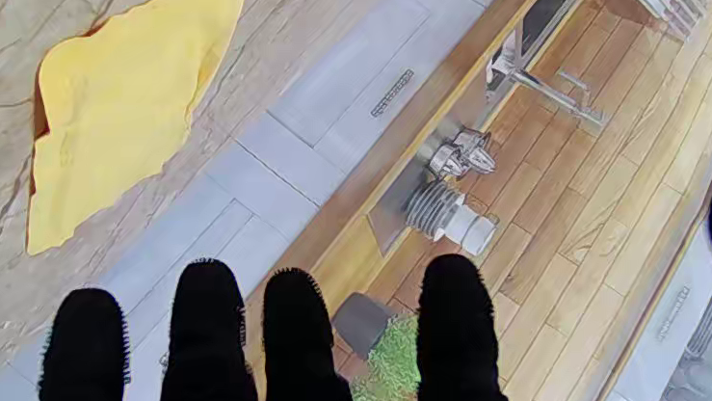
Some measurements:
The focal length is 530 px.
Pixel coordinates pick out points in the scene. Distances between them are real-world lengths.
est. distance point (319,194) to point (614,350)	0.34 m.
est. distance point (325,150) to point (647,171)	0.37 m.
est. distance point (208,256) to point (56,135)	0.28 m.
